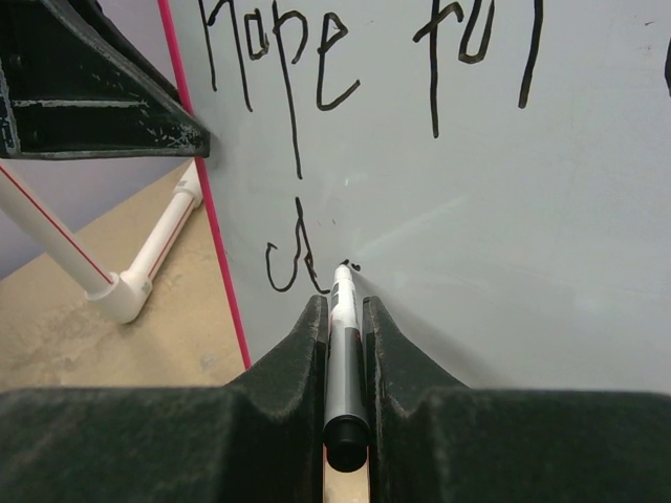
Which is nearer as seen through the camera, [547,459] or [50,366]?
[547,459]

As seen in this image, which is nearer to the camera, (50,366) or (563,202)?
(563,202)

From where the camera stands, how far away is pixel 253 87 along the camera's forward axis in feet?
0.689

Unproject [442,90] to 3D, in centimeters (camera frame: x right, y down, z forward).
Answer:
(3.9, -5.9, 16.6)

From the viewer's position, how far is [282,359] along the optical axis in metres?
0.107

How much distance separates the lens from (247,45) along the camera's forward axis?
20.3cm

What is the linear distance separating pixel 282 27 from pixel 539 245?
0.136 metres

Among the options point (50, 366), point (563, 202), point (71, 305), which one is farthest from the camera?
point (71, 305)

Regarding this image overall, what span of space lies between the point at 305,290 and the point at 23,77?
0.158 metres

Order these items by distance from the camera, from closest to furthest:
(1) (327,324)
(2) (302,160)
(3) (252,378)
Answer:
(3) (252,378)
(1) (327,324)
(2) (302,160)

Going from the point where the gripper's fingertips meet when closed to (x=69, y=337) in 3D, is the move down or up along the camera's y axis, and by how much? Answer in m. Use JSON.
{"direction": "down", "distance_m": 0.058}

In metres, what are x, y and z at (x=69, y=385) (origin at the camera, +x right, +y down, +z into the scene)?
(-0.246, 0.124, 0.426)

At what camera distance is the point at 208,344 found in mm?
401

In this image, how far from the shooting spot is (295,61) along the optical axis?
0.635 ft

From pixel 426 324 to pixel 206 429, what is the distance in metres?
0.184

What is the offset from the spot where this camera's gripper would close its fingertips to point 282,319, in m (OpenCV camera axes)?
(-0.034, 0.011, 0.119)

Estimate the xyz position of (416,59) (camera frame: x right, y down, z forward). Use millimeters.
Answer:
(30, -70, 166)

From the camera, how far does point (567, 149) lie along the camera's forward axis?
151mm

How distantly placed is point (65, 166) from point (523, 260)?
595 millimetres

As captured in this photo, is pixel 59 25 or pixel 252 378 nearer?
pixel 252 378

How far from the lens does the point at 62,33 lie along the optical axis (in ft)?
0.628

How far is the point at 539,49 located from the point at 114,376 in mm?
409

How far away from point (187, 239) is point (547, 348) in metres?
0.422

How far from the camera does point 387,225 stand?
203 millimetres

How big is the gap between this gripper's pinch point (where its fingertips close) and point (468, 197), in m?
0.075

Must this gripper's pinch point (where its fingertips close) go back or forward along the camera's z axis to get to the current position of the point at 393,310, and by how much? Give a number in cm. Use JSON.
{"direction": "forward", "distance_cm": 7.2}

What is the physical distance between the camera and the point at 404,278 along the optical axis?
0.209 metres
